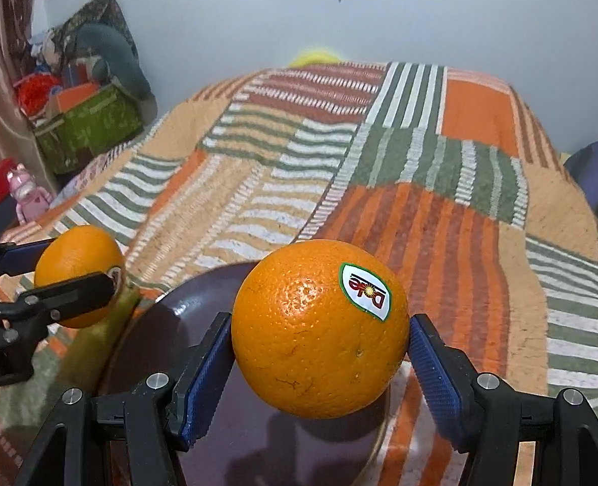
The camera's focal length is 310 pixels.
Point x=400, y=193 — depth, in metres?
0.279m or so.
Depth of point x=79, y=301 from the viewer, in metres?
Estimated at 0.116m.
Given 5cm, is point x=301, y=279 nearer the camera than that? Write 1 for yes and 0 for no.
0
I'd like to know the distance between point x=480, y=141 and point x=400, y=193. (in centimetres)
It's about 16.3cm.
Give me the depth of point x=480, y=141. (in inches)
Roughly 13.0in from the viewpoint.
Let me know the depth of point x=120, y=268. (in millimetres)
Depth: 151mm.
